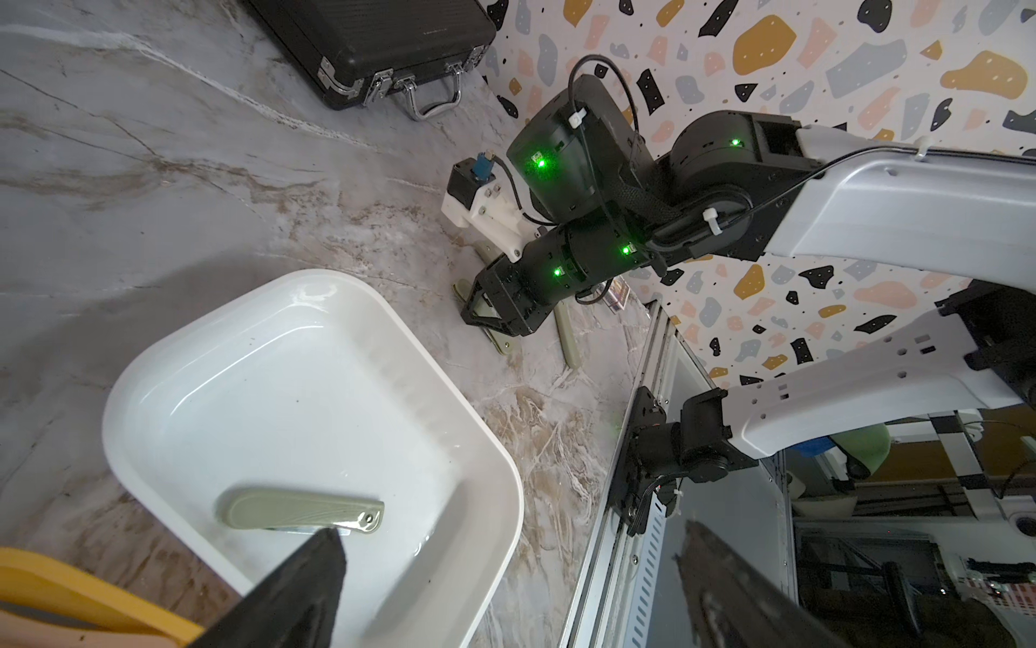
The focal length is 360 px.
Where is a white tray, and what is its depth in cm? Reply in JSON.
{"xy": [297, 392], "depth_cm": 27.0}
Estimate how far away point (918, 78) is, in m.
0.426
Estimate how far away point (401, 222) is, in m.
0.382
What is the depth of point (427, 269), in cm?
38.7
